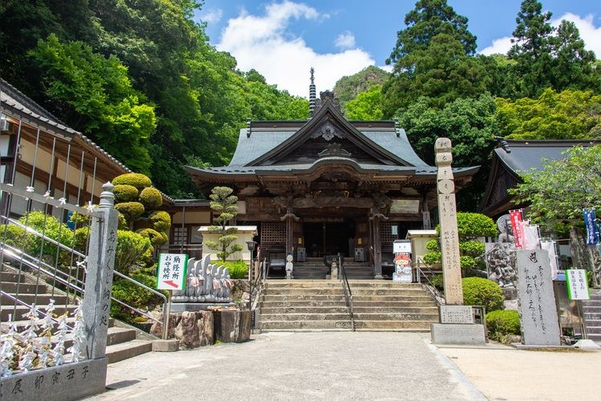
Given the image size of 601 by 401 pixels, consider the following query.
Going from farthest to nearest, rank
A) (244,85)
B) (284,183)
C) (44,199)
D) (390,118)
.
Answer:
(244,85), (390,118), (284,183), (44,199)

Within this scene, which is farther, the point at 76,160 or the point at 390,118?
the point at 390,118

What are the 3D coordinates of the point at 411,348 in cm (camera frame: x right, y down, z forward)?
(212, 283, 808)

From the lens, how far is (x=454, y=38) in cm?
3466

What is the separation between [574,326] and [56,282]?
11.2 meters

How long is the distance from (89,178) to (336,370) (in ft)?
41.9

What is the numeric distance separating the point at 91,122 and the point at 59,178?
263 inches

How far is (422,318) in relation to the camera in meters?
12.1

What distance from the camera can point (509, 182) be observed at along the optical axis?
21391 mm

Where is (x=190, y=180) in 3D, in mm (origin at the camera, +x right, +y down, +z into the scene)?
(-7237, -1342, 27719)

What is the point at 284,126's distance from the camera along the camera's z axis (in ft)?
82.8

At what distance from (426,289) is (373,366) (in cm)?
851

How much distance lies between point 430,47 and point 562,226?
21645mm

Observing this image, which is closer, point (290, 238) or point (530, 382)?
point (530, 382)

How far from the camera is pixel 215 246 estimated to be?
15.5 m

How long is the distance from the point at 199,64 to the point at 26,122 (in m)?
22.7

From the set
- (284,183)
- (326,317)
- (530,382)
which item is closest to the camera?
(530,382)

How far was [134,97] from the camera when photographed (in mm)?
20781

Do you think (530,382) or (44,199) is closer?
(44,199)

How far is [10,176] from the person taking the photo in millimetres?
10445

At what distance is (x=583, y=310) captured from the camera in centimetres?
998

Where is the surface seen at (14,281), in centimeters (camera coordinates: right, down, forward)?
(-483, 138, 714)

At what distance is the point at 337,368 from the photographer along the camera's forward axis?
579 cm
